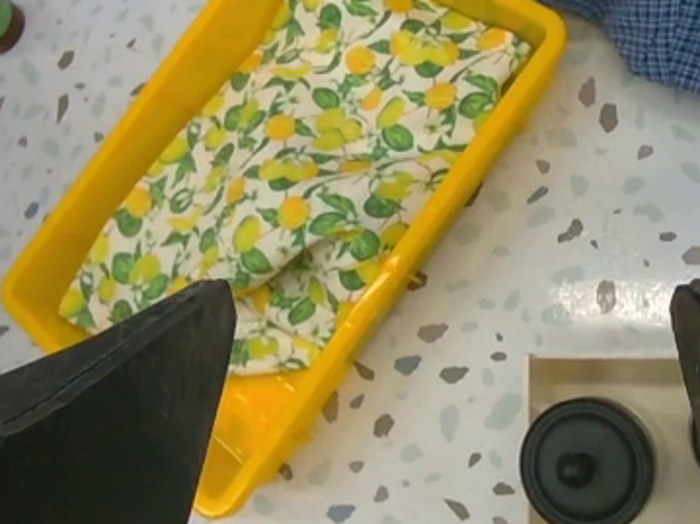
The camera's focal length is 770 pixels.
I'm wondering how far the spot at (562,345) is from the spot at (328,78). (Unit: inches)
Approximately 9.9 inches.
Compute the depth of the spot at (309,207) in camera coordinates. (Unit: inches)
Looks like 19.1 inches.
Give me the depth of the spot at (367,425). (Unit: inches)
The camera is 20.3 inches from the spot at (367,425).
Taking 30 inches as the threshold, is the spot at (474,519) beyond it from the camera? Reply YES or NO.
NO
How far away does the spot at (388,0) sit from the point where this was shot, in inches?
I'd say 21.4 inches.
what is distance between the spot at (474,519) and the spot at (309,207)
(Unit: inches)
Straight line: 8.5 inches.
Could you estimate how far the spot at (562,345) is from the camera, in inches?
18.6 inches.
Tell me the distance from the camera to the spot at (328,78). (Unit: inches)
Depth: 21.8 inches.
